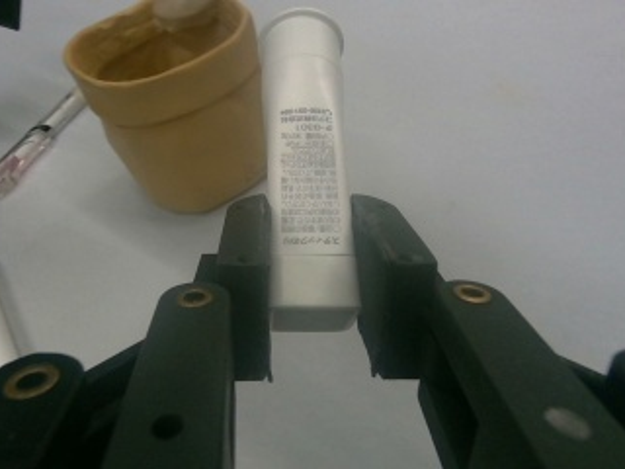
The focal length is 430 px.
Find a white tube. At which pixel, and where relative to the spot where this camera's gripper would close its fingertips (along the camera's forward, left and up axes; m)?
(309, 167), offset (-0.022, 0.000, 0.021)

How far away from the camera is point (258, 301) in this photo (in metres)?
0.07

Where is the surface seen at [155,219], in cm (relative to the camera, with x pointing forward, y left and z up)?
(20.7, 7.9, 0.7)

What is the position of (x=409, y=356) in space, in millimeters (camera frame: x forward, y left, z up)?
(70, -16, -20)

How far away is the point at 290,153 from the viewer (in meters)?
0.09

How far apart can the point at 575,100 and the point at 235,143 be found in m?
0.19

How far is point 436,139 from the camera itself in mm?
232

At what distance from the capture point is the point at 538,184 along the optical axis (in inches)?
8.26

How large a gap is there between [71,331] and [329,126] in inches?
5.74

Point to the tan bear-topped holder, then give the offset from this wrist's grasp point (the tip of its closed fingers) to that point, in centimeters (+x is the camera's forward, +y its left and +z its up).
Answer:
[178, 118], offset (4.9, 5.2, 5.2)

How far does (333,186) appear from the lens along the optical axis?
0.09 m

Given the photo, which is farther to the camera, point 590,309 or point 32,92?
point 32,92

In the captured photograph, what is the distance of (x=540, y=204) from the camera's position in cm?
20.3

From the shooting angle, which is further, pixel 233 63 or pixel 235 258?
pixel 233 63

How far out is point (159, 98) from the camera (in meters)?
0.15

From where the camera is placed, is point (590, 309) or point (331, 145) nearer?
point (331, 145)

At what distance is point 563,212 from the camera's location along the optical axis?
19.9cm

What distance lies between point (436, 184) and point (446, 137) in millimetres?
35

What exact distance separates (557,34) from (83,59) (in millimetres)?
284
